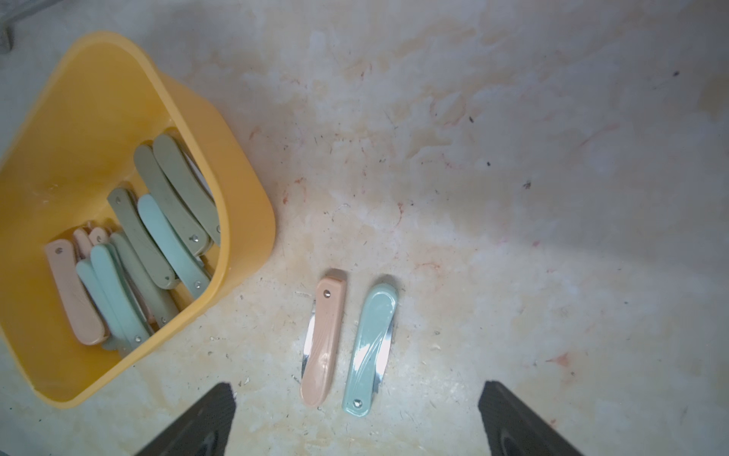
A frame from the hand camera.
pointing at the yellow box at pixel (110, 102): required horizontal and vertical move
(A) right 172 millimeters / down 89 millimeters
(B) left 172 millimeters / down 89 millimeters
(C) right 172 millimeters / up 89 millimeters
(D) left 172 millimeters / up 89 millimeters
D
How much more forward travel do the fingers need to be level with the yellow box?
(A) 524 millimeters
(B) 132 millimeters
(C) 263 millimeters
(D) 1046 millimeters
B
